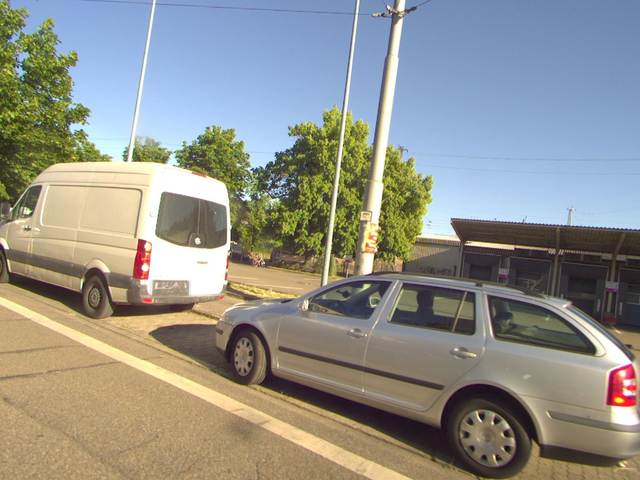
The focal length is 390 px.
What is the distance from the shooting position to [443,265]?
36.0 m

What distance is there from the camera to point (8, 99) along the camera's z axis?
10.6m

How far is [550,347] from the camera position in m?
3.06

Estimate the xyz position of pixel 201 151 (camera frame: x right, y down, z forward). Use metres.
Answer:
(-10.82, -7.77, 36.27)

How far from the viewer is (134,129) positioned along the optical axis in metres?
12.5

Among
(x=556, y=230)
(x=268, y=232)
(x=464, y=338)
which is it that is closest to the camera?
(x=464, y=338)

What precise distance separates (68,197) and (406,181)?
100 ft

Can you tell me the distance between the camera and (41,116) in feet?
36.7

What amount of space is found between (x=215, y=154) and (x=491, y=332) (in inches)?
1340

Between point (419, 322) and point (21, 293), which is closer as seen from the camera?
point (419, 322)

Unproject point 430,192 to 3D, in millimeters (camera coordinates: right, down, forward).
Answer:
(9714, -3997, 34975)

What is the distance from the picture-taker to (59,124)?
11534 millimetres

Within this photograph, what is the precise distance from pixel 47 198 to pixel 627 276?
28.9 meters

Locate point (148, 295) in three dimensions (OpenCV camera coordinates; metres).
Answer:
(-2.64, 0.83, 6.04)

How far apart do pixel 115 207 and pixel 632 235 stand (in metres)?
25.6

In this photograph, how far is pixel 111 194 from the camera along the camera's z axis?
259 inches

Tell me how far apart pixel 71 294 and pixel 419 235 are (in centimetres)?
2940

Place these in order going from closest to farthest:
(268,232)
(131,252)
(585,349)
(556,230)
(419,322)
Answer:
(585,349) → (419,322) → (131,252) → (556,230) → (268,232)

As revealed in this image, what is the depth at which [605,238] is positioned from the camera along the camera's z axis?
23.0 m

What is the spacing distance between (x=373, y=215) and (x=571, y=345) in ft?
16.0

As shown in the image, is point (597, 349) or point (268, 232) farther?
point (268, 232)

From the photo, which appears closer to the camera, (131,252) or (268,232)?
(131,252)

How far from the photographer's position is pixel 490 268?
28741 millimetres
